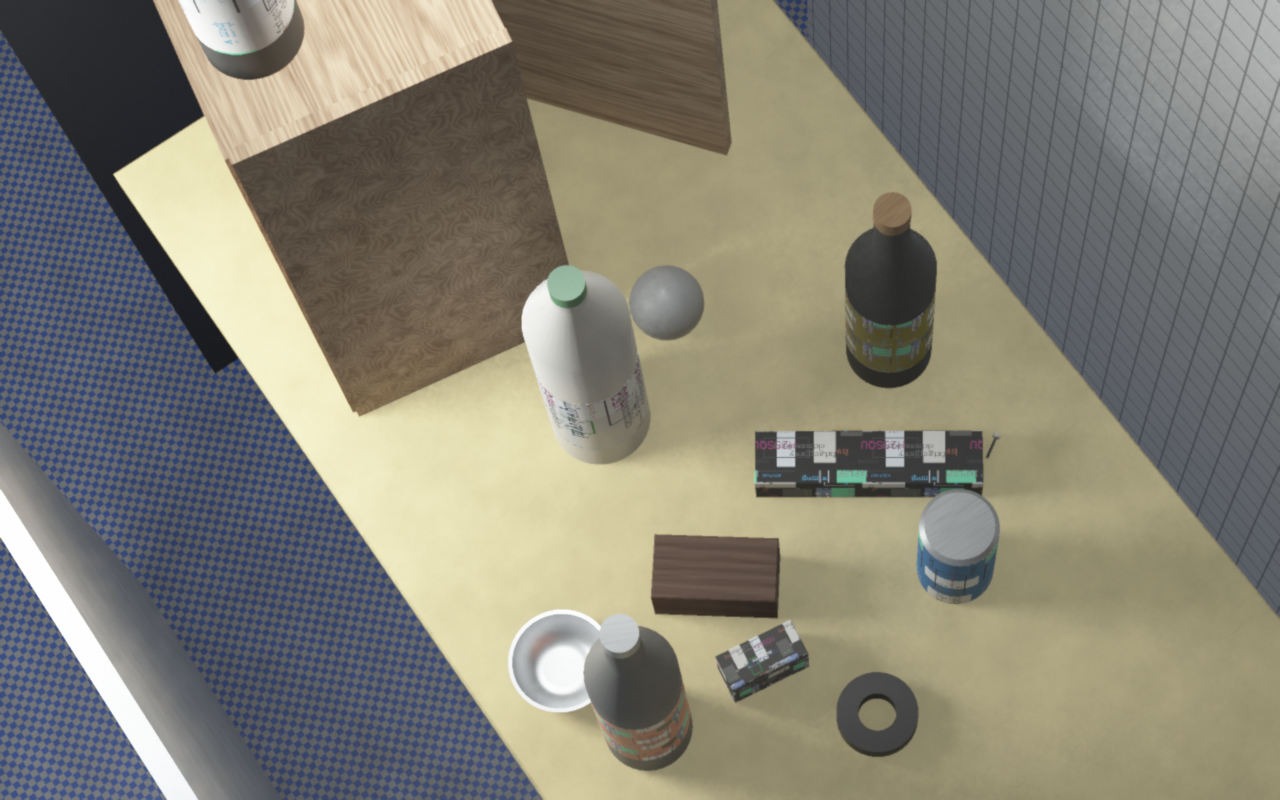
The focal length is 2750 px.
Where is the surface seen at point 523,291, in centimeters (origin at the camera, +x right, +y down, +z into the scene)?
(-10.0, -9.3, 236.7)

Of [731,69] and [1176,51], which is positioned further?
[731,69]

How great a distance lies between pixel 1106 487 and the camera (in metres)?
2.378

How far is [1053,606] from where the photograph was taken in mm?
2345

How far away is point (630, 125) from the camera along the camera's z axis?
2522mm

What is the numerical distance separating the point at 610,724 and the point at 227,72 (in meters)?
0.603

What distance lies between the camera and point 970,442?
2.360m

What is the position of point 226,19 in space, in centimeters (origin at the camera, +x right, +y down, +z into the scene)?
(-28.5, -26.2, 189.3)

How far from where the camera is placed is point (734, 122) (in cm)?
252.5

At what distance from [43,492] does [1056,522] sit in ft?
3.423

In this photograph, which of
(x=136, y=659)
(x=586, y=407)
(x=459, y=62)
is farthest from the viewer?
(x=136, y=659)

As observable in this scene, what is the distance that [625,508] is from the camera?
240.4 centimetres

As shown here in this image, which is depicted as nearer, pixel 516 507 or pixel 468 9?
pixel 468 9

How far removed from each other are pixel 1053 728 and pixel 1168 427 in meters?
0.720

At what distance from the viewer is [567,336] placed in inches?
85.77

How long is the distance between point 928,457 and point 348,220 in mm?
565

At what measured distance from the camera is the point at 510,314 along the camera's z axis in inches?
94.40
